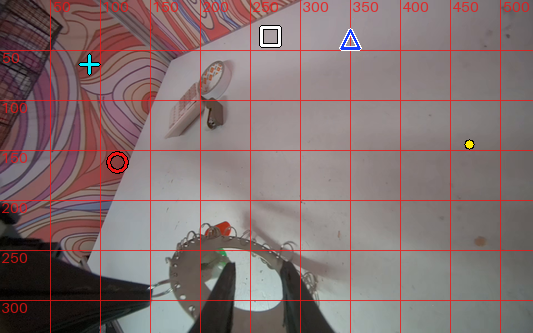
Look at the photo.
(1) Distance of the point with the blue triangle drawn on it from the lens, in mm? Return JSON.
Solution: {"value_mm": 292}
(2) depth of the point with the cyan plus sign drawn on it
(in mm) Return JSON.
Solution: {"value_mm": 574}
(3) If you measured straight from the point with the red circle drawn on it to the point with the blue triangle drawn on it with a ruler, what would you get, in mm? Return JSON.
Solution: {"value_mm": 748}
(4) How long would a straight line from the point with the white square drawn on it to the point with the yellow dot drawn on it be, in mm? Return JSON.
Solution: {"value_mm": 385}
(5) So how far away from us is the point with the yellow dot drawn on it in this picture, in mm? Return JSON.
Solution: {"value_mm": 178}
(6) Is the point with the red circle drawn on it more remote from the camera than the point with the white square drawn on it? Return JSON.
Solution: {"value": true}
